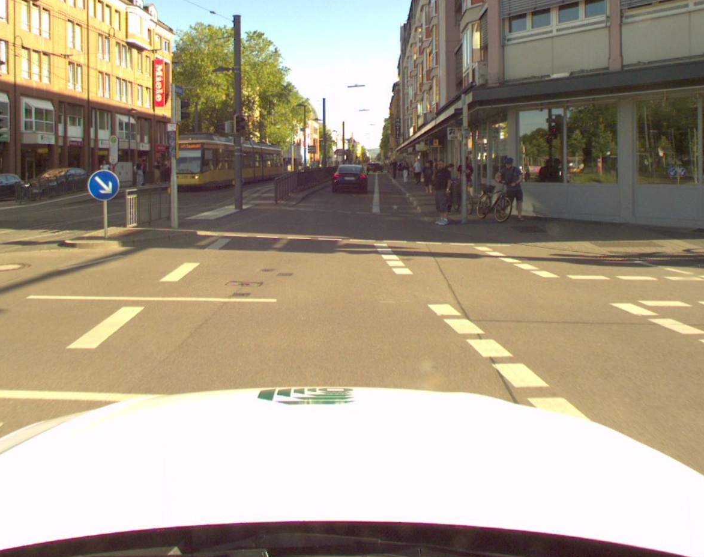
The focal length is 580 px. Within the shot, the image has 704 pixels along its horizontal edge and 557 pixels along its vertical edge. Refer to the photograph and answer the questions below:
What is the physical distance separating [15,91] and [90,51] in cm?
1134

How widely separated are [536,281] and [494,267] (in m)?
1.25

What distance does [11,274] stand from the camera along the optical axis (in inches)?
317

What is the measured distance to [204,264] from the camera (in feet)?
29.9

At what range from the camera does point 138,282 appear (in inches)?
305

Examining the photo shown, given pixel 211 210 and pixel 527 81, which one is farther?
pixel 211 210

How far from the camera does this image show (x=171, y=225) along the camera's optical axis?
14.3m

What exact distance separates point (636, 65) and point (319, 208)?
10.5m

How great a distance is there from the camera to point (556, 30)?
50.4 feet

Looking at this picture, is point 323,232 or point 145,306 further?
point 323,232

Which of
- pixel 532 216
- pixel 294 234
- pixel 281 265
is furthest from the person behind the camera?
pixel 532 216

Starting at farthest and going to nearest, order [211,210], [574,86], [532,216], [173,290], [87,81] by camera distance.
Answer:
[87,81]
[211,210]
[532,216]
[574,86]
[173,290]

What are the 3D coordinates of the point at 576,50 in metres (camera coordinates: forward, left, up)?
(14.95, -5.81, 5.87)

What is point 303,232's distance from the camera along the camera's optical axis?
13.3 m

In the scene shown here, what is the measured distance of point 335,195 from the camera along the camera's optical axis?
26739mm

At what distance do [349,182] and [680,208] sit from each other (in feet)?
53.9

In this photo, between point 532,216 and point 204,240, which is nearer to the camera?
point 204,240

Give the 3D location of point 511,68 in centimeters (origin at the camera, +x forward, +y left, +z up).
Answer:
(1634, -452, 592)

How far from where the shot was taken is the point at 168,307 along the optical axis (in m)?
6.47

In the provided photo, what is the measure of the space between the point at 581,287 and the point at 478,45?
50.1ft

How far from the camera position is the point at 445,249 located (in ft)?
36.6

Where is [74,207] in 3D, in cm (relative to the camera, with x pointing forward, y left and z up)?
(2023, 1011, 248)

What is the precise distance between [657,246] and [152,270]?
9470 mm
